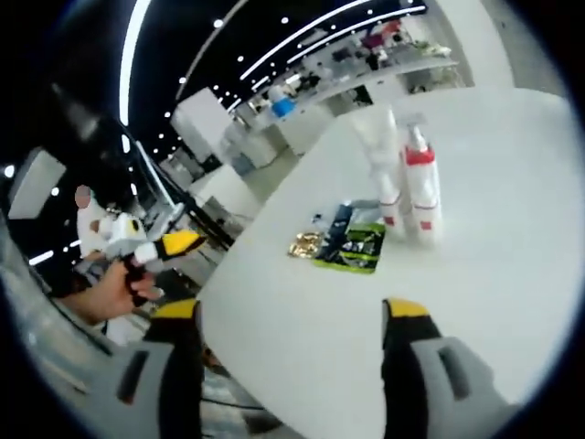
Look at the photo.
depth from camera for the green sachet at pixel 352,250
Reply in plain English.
It's roughly 30.1 cm from the lens.
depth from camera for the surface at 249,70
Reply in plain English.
It's roughly 392.0 cm from the lens.
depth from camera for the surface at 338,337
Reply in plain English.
It's roughly 20.8 cm from the lens.
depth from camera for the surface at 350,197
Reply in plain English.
It's roughly 41.6 cm from the lens.
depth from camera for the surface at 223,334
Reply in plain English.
It's roughly 30.5 cm from the lens.
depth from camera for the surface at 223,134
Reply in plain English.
It's roughly 390.9 cm from the lens.
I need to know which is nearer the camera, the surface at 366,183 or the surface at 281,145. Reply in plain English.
The surface at 366,183 is closest.
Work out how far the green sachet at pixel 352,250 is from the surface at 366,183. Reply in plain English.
It's about 19.2 cm.
